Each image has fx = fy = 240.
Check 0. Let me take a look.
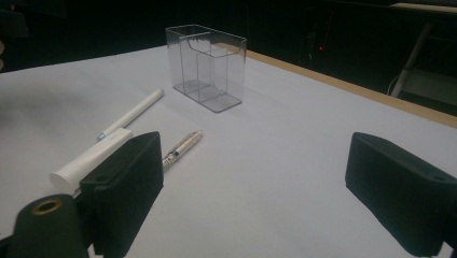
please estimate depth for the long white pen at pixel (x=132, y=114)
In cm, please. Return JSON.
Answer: {"result_cm": 32.6}
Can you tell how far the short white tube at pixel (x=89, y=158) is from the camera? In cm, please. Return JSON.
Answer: {"result_cm": 23.2}
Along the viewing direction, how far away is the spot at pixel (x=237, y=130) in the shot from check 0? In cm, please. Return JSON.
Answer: {"result_cm": 31.9}
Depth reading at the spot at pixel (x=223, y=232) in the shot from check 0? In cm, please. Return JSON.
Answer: {"result_cm": 19.4}
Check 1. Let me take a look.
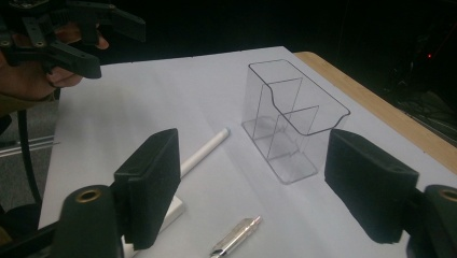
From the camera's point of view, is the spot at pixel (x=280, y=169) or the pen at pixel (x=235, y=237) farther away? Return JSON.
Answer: {"result": "spot at pixel (x=280, y=169)"}
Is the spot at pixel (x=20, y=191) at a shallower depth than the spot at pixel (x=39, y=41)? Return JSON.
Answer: {"result": false}
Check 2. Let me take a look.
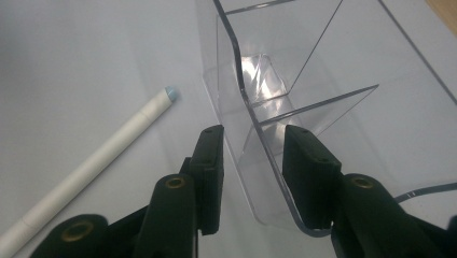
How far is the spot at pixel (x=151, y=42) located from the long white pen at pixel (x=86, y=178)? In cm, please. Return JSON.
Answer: {"result_cm": 12.0}
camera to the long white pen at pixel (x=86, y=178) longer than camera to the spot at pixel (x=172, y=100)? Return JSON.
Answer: {"result": false}
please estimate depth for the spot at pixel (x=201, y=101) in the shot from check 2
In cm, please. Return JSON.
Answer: {"result_cm": 18.3}
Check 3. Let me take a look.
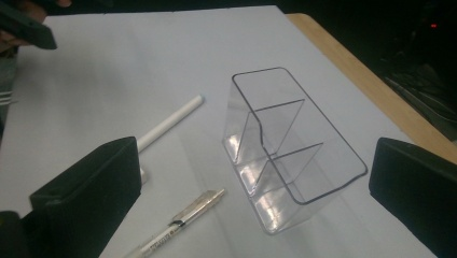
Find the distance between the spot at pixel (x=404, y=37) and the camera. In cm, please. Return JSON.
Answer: {"result_cm": 149.9}
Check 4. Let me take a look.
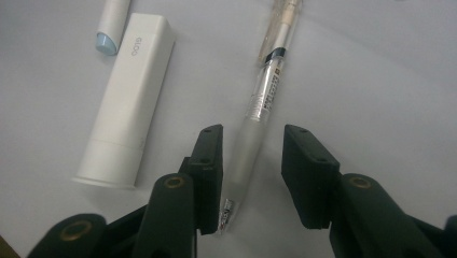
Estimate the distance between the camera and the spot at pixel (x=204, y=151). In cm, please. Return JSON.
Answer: {"result_cm": 7.6}
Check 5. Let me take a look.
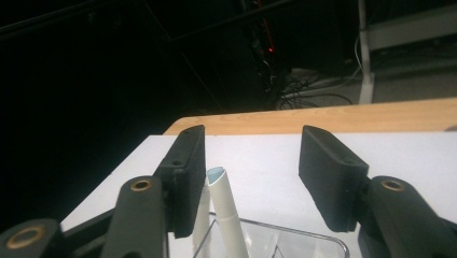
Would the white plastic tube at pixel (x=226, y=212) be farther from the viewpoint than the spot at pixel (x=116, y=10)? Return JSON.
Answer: {"result": false}
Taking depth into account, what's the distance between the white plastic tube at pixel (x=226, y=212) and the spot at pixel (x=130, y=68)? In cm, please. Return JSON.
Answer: {"result_cm": 109.6}
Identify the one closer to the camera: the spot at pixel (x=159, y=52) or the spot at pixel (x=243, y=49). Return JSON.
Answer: {"result": "spot at pixel (x=159, y=52)"}
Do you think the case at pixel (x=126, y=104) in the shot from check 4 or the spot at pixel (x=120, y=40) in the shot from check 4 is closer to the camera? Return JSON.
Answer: {"result": "case at pixel (x=126, y=104) in the shot from check 4"}
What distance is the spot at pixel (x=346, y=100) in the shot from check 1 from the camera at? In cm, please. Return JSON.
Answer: {"result_cm": 44.8}
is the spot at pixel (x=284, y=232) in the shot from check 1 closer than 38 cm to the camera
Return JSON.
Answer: {"result": true}
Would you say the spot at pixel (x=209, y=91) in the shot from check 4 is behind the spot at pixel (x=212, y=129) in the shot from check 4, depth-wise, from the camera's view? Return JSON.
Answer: {"result": true}
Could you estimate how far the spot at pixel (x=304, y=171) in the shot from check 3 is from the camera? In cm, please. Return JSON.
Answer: {"result_cm": 24.6}
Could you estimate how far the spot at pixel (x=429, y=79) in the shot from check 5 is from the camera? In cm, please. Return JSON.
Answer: {"result_cm": 139.8}
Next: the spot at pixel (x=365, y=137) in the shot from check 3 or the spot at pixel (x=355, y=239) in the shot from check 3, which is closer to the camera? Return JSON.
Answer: {"result": "spot at pixel (x=355, y=239) in the shot from check 3"}
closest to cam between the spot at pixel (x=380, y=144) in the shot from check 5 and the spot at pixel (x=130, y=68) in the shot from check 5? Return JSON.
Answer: {"result": "spot at pixel (x=380, y=144) in the shot from check 5"}
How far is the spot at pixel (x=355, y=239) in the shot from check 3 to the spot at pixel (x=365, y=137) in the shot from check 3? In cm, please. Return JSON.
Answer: {"result_cm": 15.3}
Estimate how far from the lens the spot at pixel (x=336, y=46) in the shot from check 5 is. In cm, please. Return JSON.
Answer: {"result_cm": 157.0}
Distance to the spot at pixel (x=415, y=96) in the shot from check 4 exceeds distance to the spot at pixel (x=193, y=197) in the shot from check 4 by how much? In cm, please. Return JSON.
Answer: {"result_cm": 5.9}
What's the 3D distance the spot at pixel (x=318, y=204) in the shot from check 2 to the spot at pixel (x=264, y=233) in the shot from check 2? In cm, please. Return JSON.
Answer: {"result_cm": 9.3}
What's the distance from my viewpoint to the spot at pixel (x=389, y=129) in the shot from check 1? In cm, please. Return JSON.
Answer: {"result_cm": 39.3}
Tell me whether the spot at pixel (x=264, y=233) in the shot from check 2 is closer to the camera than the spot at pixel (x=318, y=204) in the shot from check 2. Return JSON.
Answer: {"result": false}
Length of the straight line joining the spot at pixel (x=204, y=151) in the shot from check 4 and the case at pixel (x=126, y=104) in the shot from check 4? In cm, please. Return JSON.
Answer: {"result_cm": 5.3}
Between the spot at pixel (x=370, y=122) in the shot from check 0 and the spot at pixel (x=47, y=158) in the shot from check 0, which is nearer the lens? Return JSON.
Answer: {"result": "spot at pixel (x=47, y=158) in the shot from check 0"}
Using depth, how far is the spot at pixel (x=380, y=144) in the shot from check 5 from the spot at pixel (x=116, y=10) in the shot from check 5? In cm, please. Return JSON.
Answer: {"result_cm": 115.2}
